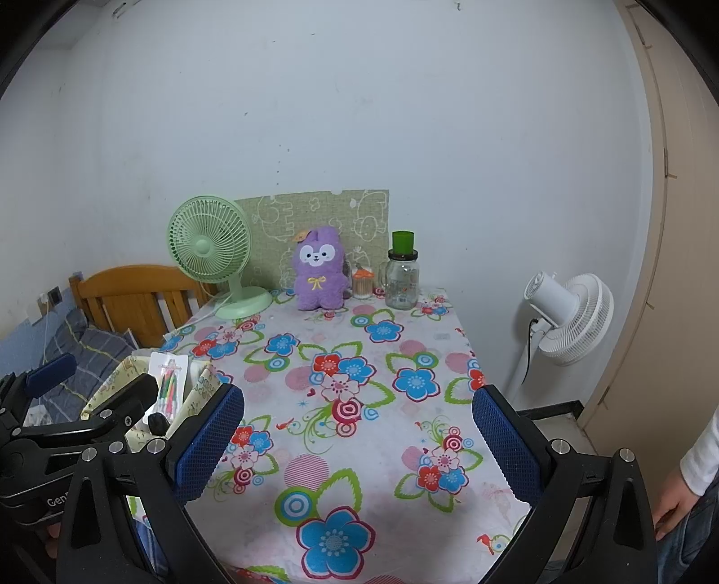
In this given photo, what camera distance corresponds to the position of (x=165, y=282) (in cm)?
80.0

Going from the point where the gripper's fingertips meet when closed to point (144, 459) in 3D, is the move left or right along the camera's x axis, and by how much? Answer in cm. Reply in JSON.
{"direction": "left", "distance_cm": 6.3}

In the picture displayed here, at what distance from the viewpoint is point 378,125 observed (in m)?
0.604

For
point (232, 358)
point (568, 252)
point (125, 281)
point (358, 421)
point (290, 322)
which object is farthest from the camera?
point (125, 281)

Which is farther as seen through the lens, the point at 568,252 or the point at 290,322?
the point at 568,252

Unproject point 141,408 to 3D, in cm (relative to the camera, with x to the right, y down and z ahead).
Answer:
(-11.3, 5.3, 10.5)

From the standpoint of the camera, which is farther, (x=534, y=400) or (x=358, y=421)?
(x=534, y=400)

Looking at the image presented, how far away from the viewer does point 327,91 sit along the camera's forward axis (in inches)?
22.11

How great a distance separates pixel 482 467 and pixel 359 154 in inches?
28.43

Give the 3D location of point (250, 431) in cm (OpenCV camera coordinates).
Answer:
(-16.0, 18.5, 36.3)

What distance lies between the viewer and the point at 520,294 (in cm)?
79.5

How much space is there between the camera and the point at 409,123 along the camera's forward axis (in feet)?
1.956

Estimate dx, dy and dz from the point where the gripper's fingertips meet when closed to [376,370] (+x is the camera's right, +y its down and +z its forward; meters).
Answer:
(0.034, 0.075, 0.358)

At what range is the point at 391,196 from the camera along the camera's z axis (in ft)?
2.277

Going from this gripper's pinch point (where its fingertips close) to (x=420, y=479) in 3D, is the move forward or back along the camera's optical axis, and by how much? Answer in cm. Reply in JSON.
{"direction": "forward", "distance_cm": 16.1}

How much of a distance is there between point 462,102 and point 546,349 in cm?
72.4

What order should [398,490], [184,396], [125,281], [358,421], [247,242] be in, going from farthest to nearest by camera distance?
[125,281] > [247,242] > [358,421] > [184,396] > [398,490]

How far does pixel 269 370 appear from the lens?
1.616 ft

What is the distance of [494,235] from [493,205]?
0.090 m

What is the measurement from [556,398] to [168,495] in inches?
57.62

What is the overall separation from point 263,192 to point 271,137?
0.161 m

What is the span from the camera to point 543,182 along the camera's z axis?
0.624 m

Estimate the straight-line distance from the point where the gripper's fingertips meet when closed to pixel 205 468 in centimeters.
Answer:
8.0

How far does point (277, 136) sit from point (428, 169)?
0.417 m

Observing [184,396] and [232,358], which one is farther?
[232,358]

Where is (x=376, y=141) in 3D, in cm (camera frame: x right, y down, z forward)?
(5.1, -43.2, 62.5)

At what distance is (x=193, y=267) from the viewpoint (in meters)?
0.569
